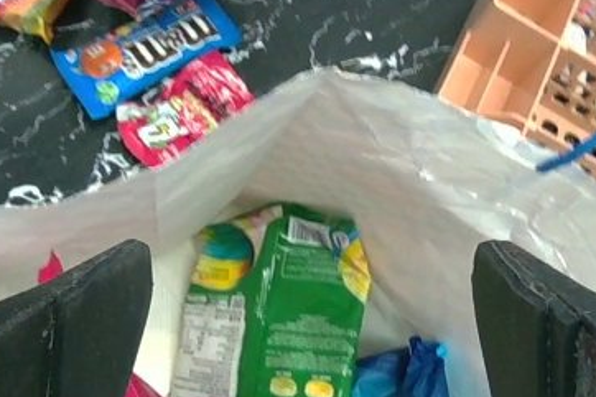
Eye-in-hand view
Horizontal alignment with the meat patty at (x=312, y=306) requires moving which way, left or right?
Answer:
no meat patty visible
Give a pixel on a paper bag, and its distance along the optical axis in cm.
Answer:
(x=364, y=142), 28.7 cm
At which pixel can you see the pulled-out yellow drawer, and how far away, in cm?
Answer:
not in this picture
